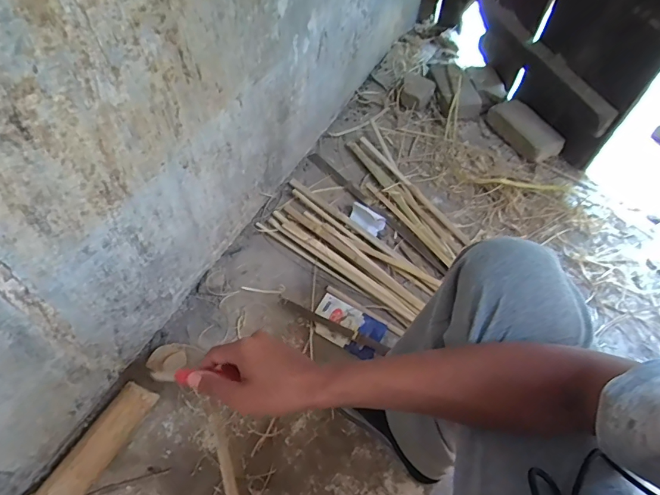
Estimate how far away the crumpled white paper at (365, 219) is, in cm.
102.3
